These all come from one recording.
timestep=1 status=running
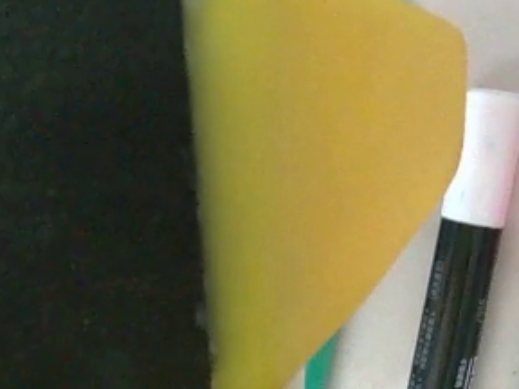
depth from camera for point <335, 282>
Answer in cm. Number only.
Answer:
6.0
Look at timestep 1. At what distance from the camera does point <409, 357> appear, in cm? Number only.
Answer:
18.5
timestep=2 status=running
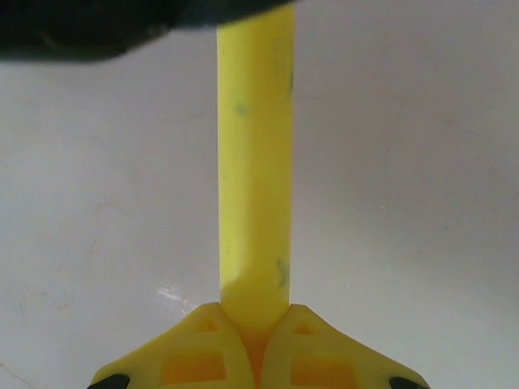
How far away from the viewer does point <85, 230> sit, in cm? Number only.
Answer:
20.3
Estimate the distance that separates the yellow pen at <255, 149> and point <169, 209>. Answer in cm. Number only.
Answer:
12.1
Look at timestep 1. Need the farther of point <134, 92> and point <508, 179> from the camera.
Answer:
point <508, 179>
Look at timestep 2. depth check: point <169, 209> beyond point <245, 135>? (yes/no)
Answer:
Yes.
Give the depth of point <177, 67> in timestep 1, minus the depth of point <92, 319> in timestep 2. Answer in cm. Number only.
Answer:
-15.6
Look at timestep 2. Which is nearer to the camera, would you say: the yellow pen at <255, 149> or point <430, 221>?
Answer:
yellow pen at <255, 149>
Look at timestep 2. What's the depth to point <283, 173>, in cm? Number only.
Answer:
8.0
